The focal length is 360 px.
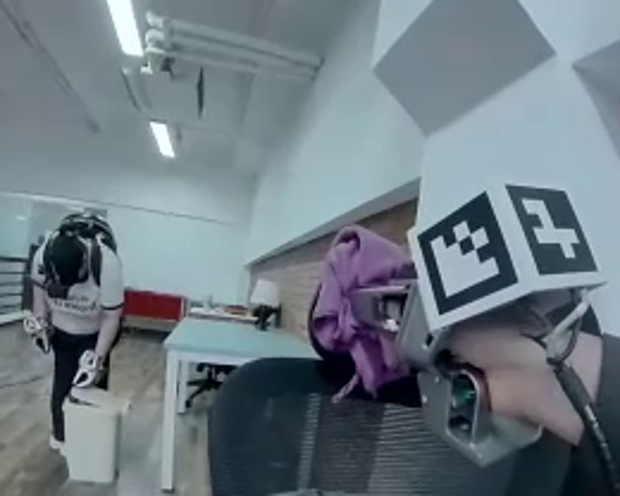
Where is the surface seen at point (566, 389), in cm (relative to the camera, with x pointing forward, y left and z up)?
(13.9, -12.4, -6.4)

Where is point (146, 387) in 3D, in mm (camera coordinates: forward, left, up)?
(3136, 1618, -1320)

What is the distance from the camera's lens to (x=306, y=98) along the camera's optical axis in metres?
2.981

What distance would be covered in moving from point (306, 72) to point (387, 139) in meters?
1.902

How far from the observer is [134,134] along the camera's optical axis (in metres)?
4.854

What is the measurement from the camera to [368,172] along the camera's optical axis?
1.411 meters

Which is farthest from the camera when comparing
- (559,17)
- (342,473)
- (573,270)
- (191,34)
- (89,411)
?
(191,34)

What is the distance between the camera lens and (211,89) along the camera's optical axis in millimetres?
3619

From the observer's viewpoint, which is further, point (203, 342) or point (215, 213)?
point (215, 213)

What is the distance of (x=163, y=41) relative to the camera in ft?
8.540

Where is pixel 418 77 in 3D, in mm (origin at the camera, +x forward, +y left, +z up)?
(781, -241, 394)

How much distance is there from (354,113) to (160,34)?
6.006ft

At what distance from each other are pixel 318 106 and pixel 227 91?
5.252 ft

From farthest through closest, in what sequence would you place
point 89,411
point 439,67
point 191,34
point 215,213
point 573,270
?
1. point 215,213
2. point 191,34
3. point 89,411
4. point 439,67
5. point 573,270

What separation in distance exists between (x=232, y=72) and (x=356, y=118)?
2.217 meters

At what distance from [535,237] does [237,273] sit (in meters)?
5.168

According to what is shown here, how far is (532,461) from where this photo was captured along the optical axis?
1.269 ft

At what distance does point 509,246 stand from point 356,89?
1810mm

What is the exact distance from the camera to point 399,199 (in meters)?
1.240

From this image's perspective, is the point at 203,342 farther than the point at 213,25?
No

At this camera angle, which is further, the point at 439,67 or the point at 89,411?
the point at 89,411

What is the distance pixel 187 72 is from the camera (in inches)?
126.91

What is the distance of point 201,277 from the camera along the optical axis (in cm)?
506.7
